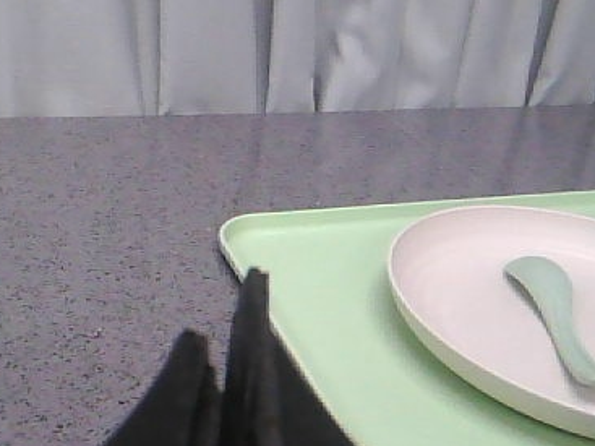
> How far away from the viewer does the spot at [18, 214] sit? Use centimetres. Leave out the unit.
52.8
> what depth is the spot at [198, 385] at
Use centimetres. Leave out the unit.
9.7
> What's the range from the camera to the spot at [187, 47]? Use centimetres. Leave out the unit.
71.4
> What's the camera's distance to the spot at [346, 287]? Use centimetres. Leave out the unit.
48.9
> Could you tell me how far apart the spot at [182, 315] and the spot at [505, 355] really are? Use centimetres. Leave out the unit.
17.6
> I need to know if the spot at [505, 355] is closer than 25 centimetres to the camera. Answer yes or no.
no
